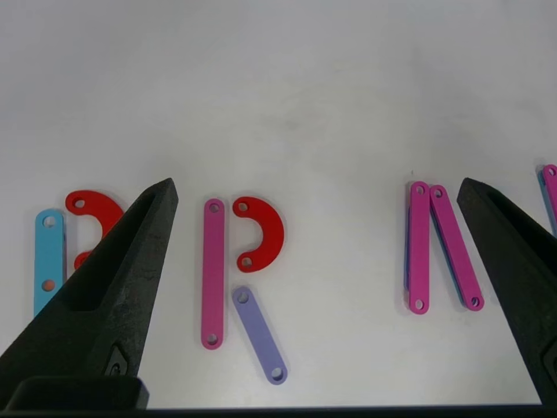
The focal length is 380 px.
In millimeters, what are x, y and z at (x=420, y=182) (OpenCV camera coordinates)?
(145, -27, 375)

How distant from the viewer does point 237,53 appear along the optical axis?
0.385 meters

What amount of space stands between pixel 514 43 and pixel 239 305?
1.510ft

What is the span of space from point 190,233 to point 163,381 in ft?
0.405

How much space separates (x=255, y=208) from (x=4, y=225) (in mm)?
207

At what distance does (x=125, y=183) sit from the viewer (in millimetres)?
336

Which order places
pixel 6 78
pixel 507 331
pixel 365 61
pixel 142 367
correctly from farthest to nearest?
pixel 365 61 > pixel 507 331 > pixel 6 78 > pixel 142 367

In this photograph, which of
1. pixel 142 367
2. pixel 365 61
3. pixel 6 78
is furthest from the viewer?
pixel 365 61

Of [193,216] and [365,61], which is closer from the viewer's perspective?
[193,216]

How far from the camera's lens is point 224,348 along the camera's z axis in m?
0.320

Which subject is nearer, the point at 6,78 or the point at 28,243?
the point at 28,243

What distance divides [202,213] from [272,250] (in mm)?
72

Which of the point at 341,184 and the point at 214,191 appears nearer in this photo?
the point at 214,191

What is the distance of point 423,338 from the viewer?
352 mm

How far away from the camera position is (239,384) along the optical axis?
31.7 cm

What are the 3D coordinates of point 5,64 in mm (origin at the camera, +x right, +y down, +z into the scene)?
(-245, -130, 341)

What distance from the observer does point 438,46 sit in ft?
1.422

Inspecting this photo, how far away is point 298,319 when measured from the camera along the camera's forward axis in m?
0.337

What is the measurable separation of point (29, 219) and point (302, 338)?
25.3 centimetres

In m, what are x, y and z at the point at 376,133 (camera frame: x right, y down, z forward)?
(0.104, -0.080, 0.392)

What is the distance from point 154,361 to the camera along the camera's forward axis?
0.309 meters

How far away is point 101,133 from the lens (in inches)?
13.48

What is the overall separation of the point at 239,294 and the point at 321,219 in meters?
0.104
